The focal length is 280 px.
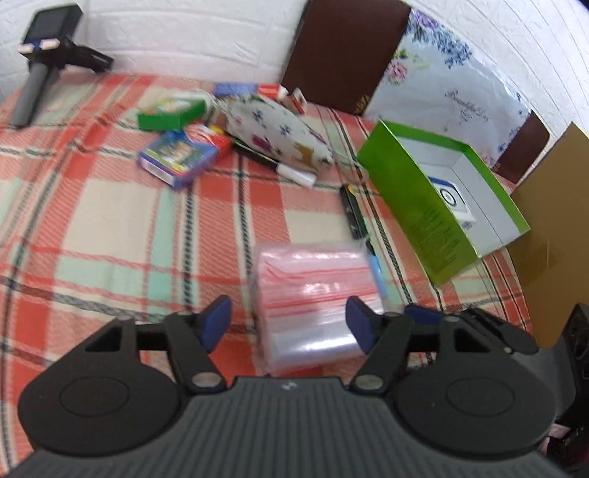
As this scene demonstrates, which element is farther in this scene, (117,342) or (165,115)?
(165,115)

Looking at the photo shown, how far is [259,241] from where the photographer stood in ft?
0.778

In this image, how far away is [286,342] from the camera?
15.0 cm

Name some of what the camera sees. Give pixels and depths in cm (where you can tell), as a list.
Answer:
- blue card box [180,154]: 24.3 cm
- white-tipped pen [294,174]: 28.4 cm
- open green box [441,195]
- floral pouch [276,132]: 25.0 cm

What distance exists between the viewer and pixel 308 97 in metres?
0.453

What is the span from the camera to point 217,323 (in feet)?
0.353

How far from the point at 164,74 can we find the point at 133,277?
0.384 metres

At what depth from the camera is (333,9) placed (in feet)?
1.048

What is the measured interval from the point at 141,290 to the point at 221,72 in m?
0.400

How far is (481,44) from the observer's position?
1.179 feet

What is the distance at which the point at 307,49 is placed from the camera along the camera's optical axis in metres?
0.379

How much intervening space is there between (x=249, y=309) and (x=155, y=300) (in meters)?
0.069

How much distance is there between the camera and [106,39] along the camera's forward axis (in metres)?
0.300

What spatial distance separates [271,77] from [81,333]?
0.466 m

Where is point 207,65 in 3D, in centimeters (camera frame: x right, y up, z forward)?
(-13.6, 29.5, 39.3)

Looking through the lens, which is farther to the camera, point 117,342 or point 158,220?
point 158,220

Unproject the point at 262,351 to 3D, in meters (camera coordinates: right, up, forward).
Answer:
(-0.017, -0.080, 0.181)
